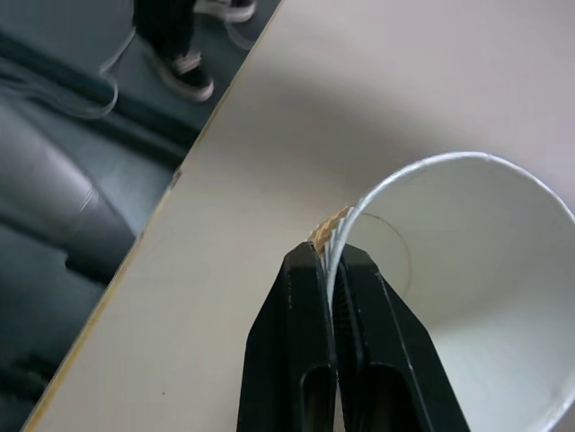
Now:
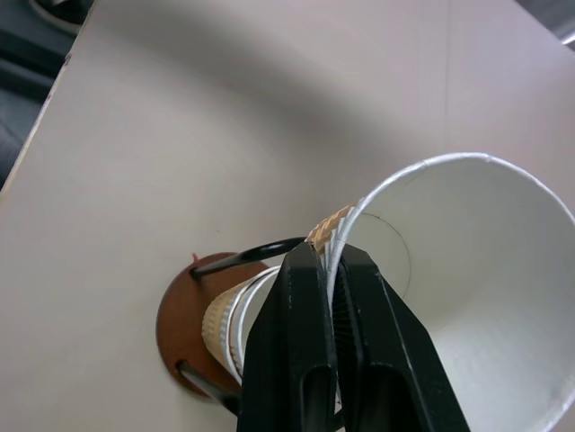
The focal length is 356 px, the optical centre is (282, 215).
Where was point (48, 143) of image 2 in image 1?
[150, 284]
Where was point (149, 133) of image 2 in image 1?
hidden
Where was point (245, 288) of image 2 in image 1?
out of view
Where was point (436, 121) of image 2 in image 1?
out of view
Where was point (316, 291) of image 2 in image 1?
on the gripper
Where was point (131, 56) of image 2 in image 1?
[275, 154]
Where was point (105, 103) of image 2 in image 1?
[234, 222]
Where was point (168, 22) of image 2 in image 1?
[326, 108]
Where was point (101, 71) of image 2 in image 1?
[235, 176]
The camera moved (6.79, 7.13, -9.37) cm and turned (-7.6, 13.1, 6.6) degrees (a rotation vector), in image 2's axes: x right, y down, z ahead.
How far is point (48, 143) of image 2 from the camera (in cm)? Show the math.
Same point in image 1: (150, 284)
Lens distortion: small
Corrected for the turn = (150, 284) rotated by (7.6, -13.1, -6.6) degrees = (59, 262)
Disparity in y = 262 - 143 = 119 px
Pixels from centre = 262 - 215 = 47 px
Depth = (focal length · move down - pixels from centre · move ahead) / disparity = (356 · 7.13 - 47 · (-9.37)) / 119 = (2538.28 - (-440.39)) / 119 = 2978.67 / 119 = 25.0 cm
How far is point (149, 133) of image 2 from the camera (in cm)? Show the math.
Same point in image 1: hidden, so can't triangulate
Depth by eye ≈ 28.1 cm
